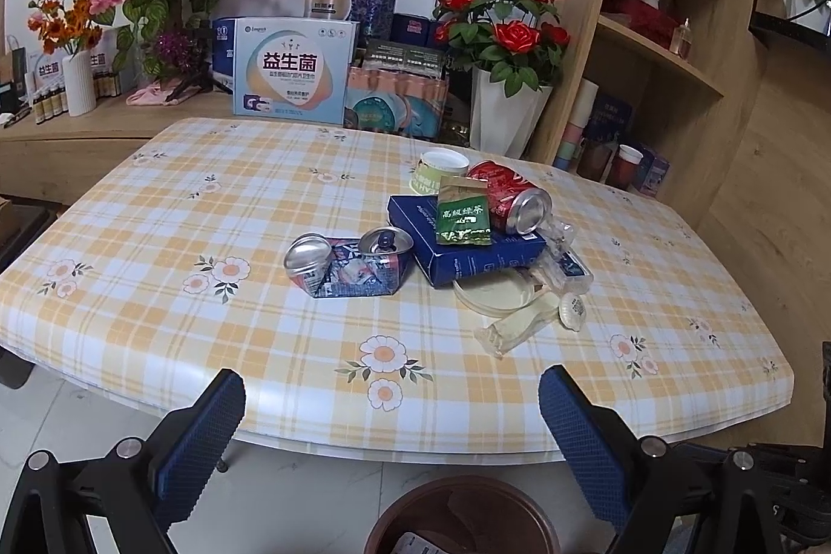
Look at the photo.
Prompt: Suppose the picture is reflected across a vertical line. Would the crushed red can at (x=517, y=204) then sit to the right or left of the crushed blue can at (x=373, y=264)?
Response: Left.

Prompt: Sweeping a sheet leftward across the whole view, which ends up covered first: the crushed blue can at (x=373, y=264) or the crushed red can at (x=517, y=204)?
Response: The crushed red can.

